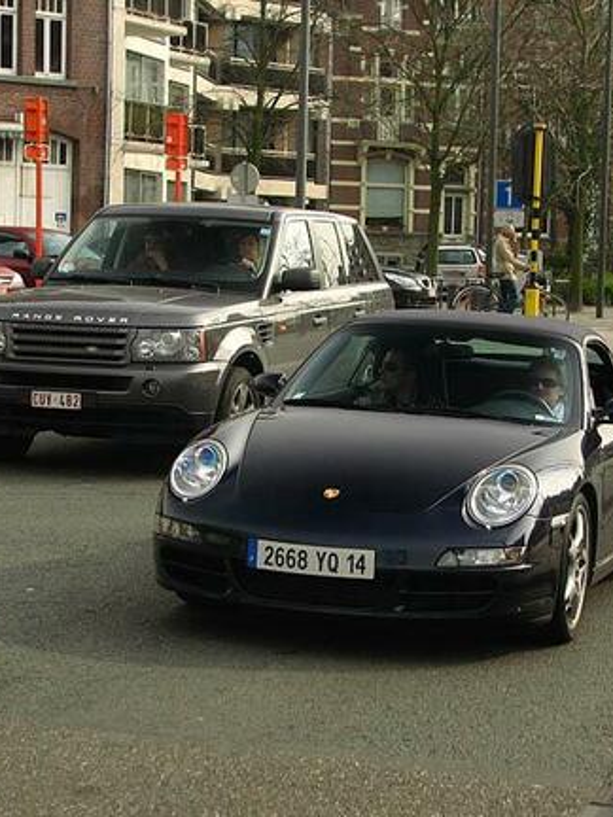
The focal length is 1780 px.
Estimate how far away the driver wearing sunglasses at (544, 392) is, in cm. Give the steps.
Endpoints: (548, 356), (557, 421)
Actual size ~ 30.4 cm
Size in pixels = sqrt((557 - 548)**2 + (421 - 356)**2) = 66 px
Distance = focal length * actual size / size in pixels = 1780 * 30.4 / 66 = 819.9 cm
